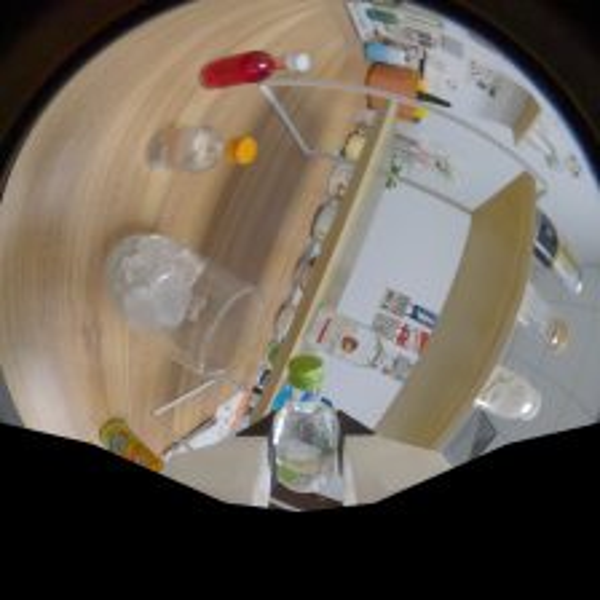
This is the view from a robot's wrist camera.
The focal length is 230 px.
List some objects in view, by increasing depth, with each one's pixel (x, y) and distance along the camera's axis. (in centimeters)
1. clear plastic cup: [175, 295], 11.4 cm
2. clear bottle with orange cap: [194, 148], 11.5 cm
3. white bottle: [333, 333], 19.6 cm
4. wooden shelf: [333, 269], 19.8 cm
5. glass jar: [341, 175], 54.2 cm
6. glass jar: [285, 314], 64.3 cm

